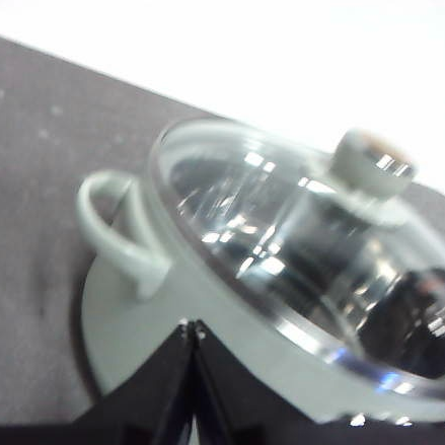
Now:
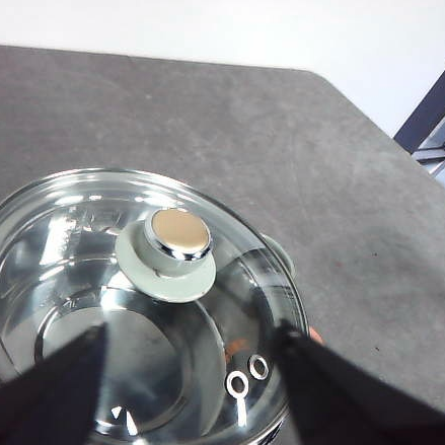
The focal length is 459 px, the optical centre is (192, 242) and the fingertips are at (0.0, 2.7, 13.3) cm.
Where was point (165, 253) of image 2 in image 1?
[369, 160]
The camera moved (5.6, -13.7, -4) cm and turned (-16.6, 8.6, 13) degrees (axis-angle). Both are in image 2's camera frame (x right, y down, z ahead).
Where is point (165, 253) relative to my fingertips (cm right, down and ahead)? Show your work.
In image 1: (369, 160)
Lens distortion: small
With the camera's turn undone = (369, 160) rotated by (16.6, -8.6, -13) degrees = (269, -15)
Disparity in y = -15 − 253 = -268 px
Pixels from centre = -15 − 242 = -257 px
Depth = (focal length × move down − pixels from centre × move ahead) / disparity = (459 × (-13.7) − (-257) × (-4)) / (-268) = (-6288.3 − 1028) / (-268) = -7316.3 / (-268) = 27.3 cm
Right of the camera = (x − centre x) × depth / focal length = (165 − 192) × 27.3 / 459 = -1.6 cm
Down from the camera = (y − centre y) × depth / focal length = (253 − 242) × 27.3 / 459 = 0.7 cm
From the fingertips = (right, down, depth) − fingertips = (-1.6, 0.7, 27.3) − (0.0, 2.7, 13.3) = (-1.6, -2.0, 14.0) cm
Between the fingers? no
